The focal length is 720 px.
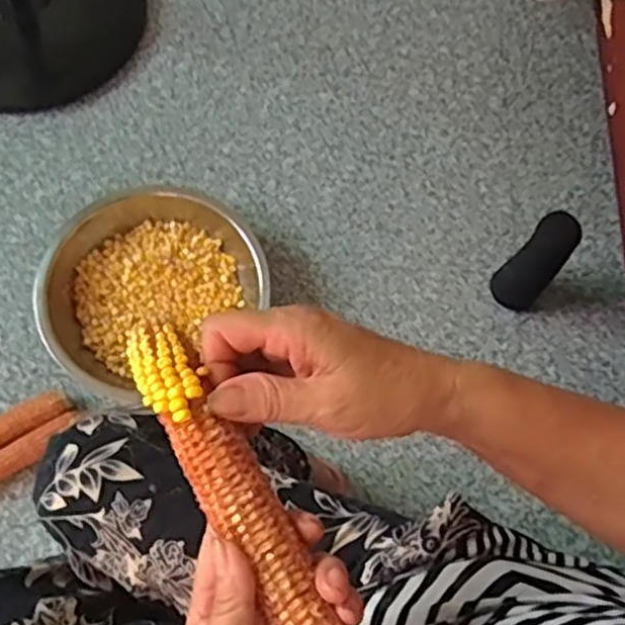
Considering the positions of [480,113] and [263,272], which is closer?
[263,272]

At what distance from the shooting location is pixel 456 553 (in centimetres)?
44.4

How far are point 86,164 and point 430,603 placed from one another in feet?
2.68

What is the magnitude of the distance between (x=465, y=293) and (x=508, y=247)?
99 mm

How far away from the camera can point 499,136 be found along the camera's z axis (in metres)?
1.10

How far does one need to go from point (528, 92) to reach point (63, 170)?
71.3 cm

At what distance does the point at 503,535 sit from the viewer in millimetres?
460

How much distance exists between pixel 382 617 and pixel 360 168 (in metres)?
0.76

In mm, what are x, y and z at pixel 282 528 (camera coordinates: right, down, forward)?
(-13, 95, 314)

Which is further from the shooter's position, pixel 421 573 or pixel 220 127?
pixel 220 127

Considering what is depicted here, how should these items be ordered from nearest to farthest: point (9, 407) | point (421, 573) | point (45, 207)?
1. point (421, 573)
2. point (9, 407)
3. point (45, 207)

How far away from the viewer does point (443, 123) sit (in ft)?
3.60

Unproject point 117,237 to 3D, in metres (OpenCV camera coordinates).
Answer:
(-0.261, -0.101, 0.957)

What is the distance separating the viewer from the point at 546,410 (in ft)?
1.12

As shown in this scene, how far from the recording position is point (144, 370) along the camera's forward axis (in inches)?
12.85

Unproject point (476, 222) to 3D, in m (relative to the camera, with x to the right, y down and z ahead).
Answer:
(0.235, -0.128, 1.042)

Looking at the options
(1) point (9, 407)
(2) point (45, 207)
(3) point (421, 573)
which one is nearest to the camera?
(3) point (421, 573)

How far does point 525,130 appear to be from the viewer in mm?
1102

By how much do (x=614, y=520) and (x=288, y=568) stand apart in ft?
0.53

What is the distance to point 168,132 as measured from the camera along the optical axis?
1045mm

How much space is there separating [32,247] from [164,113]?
0.28 metres

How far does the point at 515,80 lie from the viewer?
44.63 inches

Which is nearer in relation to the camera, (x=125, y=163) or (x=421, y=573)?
(x=421, y=573)
